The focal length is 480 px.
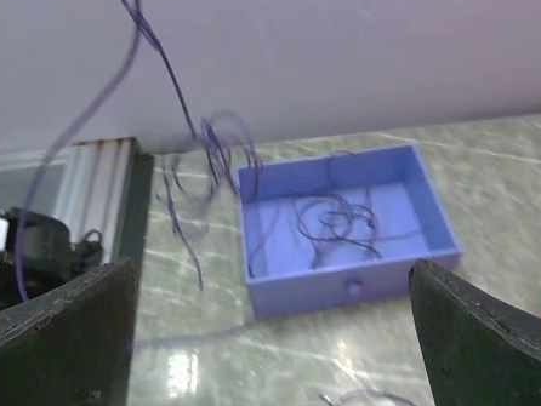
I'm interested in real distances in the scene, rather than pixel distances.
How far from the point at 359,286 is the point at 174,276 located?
0.226 metres

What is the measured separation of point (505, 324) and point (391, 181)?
0.564 metres

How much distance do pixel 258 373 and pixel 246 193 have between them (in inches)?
9.07

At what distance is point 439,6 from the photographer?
1.988 feet

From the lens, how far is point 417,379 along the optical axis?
47.6 centimetres

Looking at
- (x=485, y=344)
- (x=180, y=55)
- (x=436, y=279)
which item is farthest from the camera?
(x=180, y=55)

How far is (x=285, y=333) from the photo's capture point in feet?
1.711

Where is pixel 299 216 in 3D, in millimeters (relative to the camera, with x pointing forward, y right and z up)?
(619, 37, -17)

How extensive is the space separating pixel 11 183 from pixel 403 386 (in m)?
0.602

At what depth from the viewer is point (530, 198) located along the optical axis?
0.612 m

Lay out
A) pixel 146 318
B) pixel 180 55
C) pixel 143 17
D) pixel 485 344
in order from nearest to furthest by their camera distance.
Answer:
pixel 485 344 < pixel 146 318 < pixel 143 17 < pixel 180 55

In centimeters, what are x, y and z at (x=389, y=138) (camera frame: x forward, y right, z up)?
(71.0, 17.9, 9.6)

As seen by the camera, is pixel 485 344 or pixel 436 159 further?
pixel 436 159

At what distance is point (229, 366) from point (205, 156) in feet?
1.064

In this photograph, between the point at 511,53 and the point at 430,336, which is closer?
the point at 430,336

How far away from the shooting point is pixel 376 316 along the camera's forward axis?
525mm

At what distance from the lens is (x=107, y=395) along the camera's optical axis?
0.420ft

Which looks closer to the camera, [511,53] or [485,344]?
[485,344]

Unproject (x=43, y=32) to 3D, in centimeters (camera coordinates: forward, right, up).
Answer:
(60.5, -28.4, 21.4)

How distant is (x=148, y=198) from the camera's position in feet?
2.202

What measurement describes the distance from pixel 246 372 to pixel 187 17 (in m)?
0.429

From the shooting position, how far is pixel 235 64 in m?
0.654

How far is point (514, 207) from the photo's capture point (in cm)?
60.6
